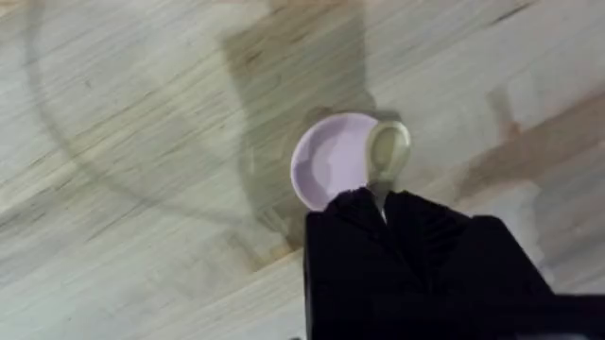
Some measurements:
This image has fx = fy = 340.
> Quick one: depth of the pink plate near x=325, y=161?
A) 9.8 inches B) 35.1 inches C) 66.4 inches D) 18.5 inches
A) 9.8 inches
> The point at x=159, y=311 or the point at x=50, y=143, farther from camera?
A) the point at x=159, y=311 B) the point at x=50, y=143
A) the point at x=159, y=311
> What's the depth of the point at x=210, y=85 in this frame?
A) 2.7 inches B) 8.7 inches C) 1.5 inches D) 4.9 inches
B) 8.7 inches
